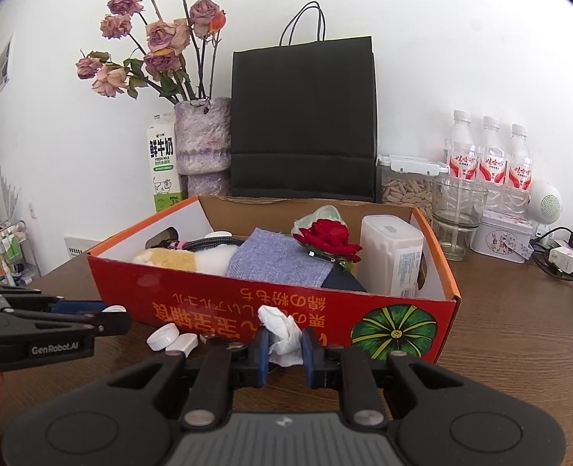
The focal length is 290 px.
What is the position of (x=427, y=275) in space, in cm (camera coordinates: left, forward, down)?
(-12.6, 23.4, 3.5)

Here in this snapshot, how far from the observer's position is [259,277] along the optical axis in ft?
0.783

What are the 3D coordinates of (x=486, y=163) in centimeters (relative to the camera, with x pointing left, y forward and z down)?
(-35.0, 41.0, -13.3)

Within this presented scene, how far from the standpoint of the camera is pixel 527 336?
0.201m

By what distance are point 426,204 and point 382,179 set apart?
0.082 meters

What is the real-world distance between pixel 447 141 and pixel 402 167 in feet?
0.420

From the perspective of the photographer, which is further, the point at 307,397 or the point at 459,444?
the point at 307,397

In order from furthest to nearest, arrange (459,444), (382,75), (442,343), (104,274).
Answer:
(382,75)
(104,274)
(442,343)
(459,444)

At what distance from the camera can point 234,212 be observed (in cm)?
43.5

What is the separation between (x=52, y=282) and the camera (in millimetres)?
336

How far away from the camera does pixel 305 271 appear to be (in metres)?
0.240

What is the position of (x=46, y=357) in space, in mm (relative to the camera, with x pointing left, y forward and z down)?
(128, 101, 61)

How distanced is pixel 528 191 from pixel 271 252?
0.485 m

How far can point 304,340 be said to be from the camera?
11.5 cm

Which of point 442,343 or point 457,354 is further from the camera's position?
point 457,354

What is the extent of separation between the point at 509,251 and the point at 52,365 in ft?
2.015

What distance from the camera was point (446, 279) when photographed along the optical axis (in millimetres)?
184

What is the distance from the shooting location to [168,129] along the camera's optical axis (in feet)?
1.834

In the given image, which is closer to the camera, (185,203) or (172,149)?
(185,203)

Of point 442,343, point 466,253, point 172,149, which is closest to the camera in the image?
point 442,343

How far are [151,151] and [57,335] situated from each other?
55.1cm

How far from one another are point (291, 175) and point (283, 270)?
26.7cm

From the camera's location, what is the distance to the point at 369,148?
417 millimetres
